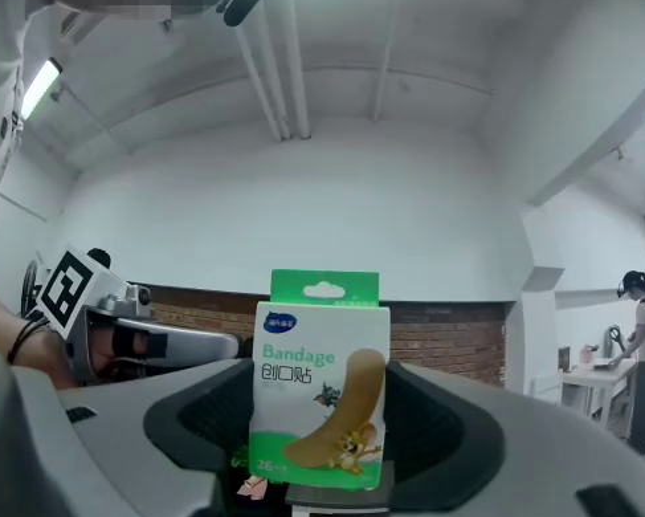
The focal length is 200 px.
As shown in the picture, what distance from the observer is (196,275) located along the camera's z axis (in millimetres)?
1293

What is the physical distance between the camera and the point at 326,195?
1.427 m

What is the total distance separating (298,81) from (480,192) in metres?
1.646

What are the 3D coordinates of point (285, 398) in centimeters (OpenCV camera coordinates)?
(-1.8, 6.6, 8.2)

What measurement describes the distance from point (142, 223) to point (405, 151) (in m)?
2.448

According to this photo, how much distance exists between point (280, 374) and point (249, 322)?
1.375 meters

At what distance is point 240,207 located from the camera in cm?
143.8

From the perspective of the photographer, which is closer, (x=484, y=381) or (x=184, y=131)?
(x=484, y=381)

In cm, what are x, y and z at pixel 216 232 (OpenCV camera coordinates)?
(-78.5, -19.5, 138.5)

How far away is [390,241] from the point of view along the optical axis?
129.4 cm

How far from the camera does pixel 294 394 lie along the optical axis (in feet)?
0.271

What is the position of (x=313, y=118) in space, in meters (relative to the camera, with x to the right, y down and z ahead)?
(-0.092, -1.349, 1.717)

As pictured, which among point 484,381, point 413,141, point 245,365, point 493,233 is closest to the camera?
point 245,365

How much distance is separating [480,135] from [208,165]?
2654mm

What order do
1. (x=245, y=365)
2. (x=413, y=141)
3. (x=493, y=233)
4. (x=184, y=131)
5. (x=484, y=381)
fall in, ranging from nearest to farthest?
(x=245, y=365) → (x=484, y=381) → (x=493, y=233) → (x=413, y=141) → (x=184, y=131)

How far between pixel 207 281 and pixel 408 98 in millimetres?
2253

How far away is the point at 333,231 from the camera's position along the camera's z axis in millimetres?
1337

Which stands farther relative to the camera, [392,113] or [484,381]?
[392,113]

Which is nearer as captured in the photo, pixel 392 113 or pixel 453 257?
pixel 453 257

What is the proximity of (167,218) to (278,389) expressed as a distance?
1.951 metres

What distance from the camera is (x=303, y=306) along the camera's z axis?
3.78 inches

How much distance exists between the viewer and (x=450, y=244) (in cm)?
126.4

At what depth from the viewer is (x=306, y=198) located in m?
1.429
